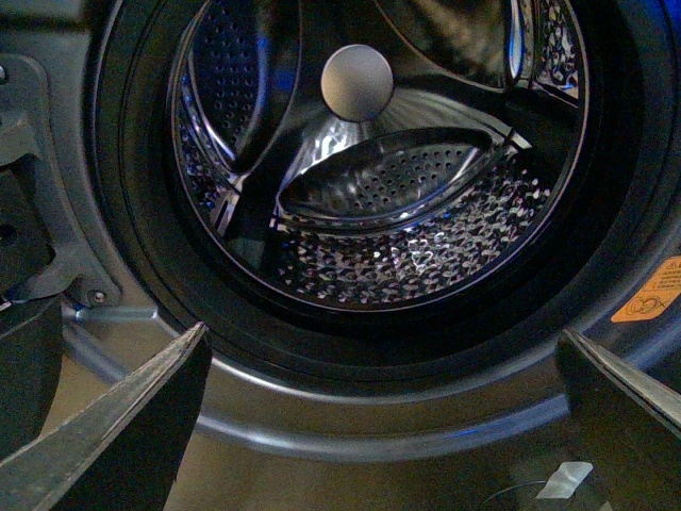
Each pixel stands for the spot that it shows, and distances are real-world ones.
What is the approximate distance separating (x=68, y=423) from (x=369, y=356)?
30.6 centimetres

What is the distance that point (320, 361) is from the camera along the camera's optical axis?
1.133 feet

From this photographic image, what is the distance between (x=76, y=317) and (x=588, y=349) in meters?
0.31

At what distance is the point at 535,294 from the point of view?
1.109ft

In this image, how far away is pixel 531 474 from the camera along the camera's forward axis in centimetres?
39.1

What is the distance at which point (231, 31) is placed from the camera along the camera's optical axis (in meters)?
0.58

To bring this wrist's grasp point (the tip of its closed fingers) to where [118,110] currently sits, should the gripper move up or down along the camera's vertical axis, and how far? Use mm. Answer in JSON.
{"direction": "up", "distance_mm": 97}

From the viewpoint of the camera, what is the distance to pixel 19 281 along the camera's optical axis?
23.0 centimetres

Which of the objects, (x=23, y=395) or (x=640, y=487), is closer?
(x=640, y=487)

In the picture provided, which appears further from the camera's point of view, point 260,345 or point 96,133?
point 260,345

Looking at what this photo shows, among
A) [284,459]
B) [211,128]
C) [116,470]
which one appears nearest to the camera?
[116,470]

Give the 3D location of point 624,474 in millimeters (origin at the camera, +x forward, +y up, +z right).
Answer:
(78, -39, 52)

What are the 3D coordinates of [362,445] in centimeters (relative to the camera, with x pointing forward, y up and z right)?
(37.5, -16.3, 2.0)

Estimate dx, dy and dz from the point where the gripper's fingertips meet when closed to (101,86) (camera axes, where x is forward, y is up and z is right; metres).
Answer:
(0.111, 0.107, -0.131)

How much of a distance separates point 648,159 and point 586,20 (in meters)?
0.09

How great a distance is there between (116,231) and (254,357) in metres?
0.14

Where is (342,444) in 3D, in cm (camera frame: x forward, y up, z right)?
(37.4, -16.2, 0.2)

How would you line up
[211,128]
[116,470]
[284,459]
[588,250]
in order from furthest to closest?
[211,128]
[284,459]
[588,250]
[116,470]

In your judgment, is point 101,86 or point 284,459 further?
point 284,459

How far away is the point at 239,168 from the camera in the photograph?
27.68 inches

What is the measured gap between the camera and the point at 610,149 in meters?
0.28

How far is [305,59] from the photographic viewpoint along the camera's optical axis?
651mm

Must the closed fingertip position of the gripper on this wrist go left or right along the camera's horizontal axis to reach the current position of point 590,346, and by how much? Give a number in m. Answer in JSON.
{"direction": "right", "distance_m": 0.042}

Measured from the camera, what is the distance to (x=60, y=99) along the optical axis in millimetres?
215

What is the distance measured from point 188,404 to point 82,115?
197mm

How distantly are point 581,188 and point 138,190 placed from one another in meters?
0.30

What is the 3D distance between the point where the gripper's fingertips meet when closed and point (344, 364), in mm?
256
